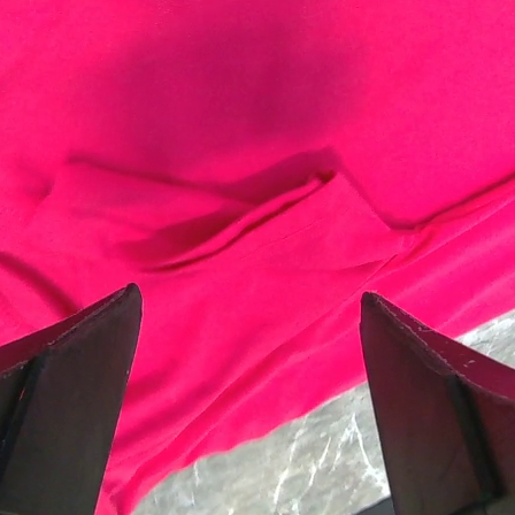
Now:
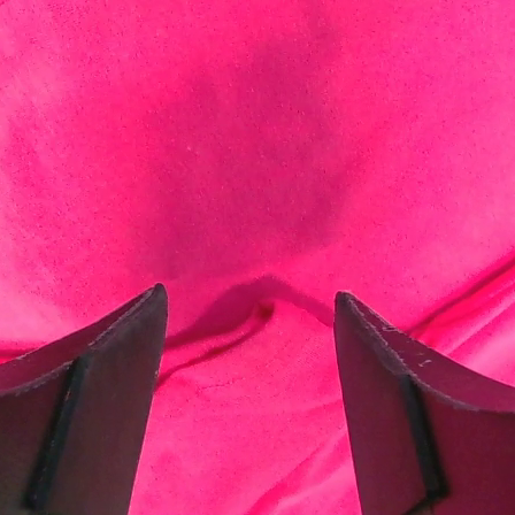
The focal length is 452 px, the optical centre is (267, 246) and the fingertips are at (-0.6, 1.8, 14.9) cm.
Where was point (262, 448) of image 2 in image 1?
[287, 304]
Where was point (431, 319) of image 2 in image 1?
[433, 217]
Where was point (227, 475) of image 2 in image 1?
[253, 323]
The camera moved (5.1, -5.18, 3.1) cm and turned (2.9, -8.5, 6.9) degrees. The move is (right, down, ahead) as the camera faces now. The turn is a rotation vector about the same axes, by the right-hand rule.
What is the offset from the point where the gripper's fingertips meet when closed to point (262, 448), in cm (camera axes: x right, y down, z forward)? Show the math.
Match in image 1: (287, 304)
Lens distortion: small
Without the rotation = (287, 304) rotated by (-2.9, 8.5, -6.9) degrees = (364, 322)
Disparity in y = 322 - 448 = -126 px
Pixels from centre = 322 - 246 = 76 px
Depth = (focal length * move down - pixels from centre * move ahead) / disparity = (452 * (-5.18) - 76 * 3.1) / (-126) = (-2341.36 - 235.6) / (-126) = -2576.96 / (-126) = 20.5 cm
Right of the camera = (x - centre x) * depth / focal length = (262 - 267) * 20.5 / 452 = -0.2 cm
Down from the camera = (y - centre y) * depth / focal length = (448 - 246) * 20.5 / 452 = 9.2 cm
From the fingertips = (right, down, depth) - fingertips = (-0.2, 9.2, 20.5) - (-0.6, 1.8, 14.9) = (0.4, 7.4, 5.6) cm
If I closed now, would that point be between the fingertips? no
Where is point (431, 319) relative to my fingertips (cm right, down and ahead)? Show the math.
Match in image 1: (433, 217)
Lens distortion: small
Without the rotation = (433, 217) rotated by (-2.9, 8.5, -6.9) degrees = (510, 213)
Disparity in y = 213 - 319 = -106 px
Pixels from centre = 213 - 246 = -33 px
Depth = (focal length * move down - pixels from centre * move ahead) / disparity = (452 * (-5.18) - (-33) * 3.1) / (-106) = (-2341.36 - (-102.3)) / (-106) = -2239.06 / (-106) = 21.1 cm
Right of the camera = (x - centre x) * depth / focal length = (431 - 267) * 21.1 / 452 = 7.7 cm
Down from the camera = (y - centre y) * depth / focal length = (319 - 246) * 21.1 / 452 = 3.4 cm
From the fingertips = (right, down, depth) - fingertips = (7.7, 3.4, 21.1) - (-0.6, 1.8, 14.9) = (8.3, 1.6, 6.2) cm
If I closed now, would that point be between the fingertips? no
